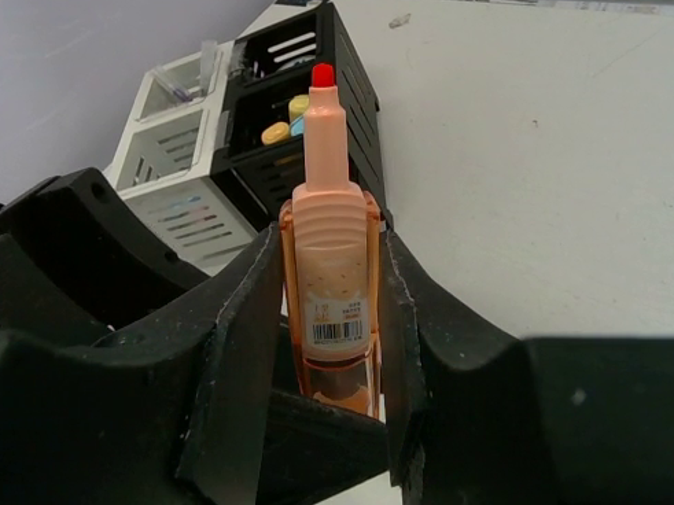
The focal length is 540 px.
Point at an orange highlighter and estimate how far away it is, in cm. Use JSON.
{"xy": [331, 221], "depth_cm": 13.5}
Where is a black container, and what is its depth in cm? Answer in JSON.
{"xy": [258, 176], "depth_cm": 42.4}
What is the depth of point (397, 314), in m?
0.091
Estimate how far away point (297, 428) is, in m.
0.144
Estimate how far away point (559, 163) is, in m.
0.458
